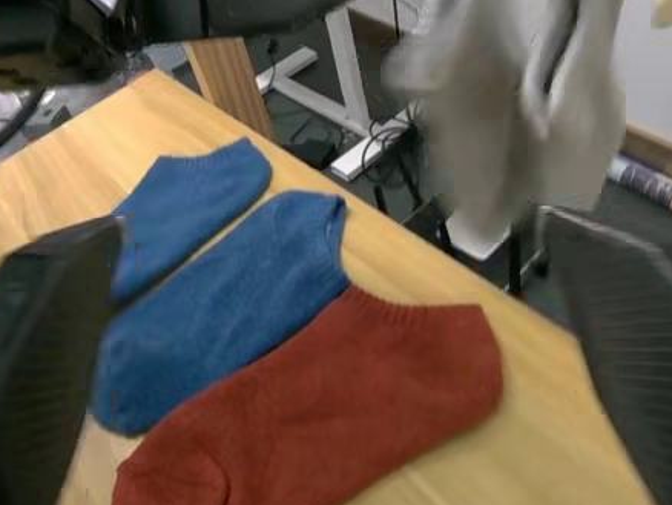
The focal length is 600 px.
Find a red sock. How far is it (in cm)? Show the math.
Pixel: (379, 382)
Edges: (257, 360), (346, 499)
Size in the image = sqrt((346 - 257)^2 + (499 - 360)^2) = 165 px
Real size ≈ 8.1 cm
Depth = focal length * real size / size in the image = 600 * 8.1 / 165 = 29.5 cm
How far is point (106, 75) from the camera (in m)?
0.153
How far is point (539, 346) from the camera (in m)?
0.308
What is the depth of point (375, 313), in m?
0.331
